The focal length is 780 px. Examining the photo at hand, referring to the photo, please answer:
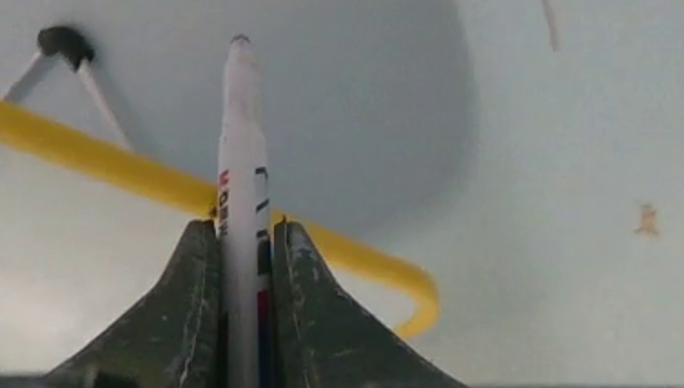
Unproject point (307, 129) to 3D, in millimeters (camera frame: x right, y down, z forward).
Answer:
(-11, -20, 237)

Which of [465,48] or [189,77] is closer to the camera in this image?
[465,48]

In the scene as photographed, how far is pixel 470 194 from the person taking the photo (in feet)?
0.704

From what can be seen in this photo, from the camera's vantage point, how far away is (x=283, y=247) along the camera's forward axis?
0.121 m

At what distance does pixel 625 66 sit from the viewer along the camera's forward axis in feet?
0.592

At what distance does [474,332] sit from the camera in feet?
0.755

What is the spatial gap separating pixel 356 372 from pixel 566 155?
0.432 feet

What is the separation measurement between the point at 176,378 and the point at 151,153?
217 millimetres

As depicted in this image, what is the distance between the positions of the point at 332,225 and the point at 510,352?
6.3 cm

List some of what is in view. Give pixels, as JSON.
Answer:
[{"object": "slim white marker", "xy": [238, 122]}]

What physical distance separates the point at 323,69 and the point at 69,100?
124 millimetres

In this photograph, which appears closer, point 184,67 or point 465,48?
point 465,48

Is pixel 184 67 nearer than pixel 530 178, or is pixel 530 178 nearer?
pixel 530 178

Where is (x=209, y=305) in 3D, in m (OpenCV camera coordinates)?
(-0.017, 0.014, 0.096)

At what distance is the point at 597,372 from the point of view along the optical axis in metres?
0.214

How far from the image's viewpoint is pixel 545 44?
0.188m

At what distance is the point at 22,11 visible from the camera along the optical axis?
0.295m

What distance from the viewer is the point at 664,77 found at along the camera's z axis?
0.581 ft
